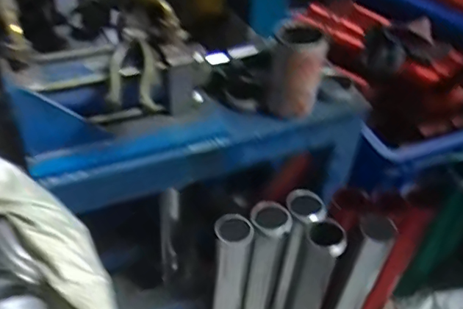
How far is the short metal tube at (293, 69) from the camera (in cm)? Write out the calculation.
Edge pixels: (302, 22), (286, 118)
Real span ~ 12.3 cm
Apparent span = sqrt((302 - 286)**2 + (118 - 22)**2) = 97 px
Focal length ~ 500 px
Distance from the camera = focal length * real span / apparent span = 500 * 12.3 / 97 = 63.4 cm
